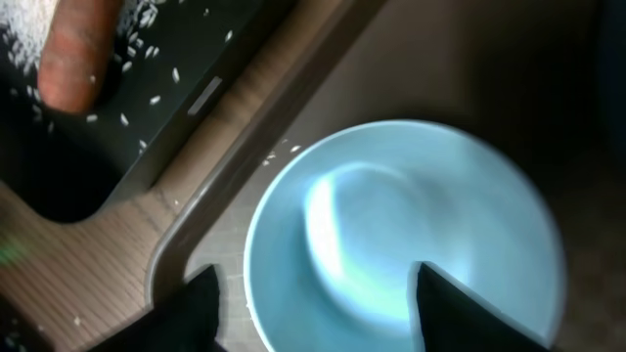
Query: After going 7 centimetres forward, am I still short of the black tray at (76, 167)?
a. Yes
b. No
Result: a
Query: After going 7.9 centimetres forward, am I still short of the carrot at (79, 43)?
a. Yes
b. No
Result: a
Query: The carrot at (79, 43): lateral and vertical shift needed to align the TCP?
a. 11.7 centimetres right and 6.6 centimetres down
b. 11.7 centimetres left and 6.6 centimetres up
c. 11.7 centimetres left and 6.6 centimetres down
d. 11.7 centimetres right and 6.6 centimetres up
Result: b
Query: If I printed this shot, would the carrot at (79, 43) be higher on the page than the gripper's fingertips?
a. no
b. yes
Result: b
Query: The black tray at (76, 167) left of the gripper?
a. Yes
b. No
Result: a
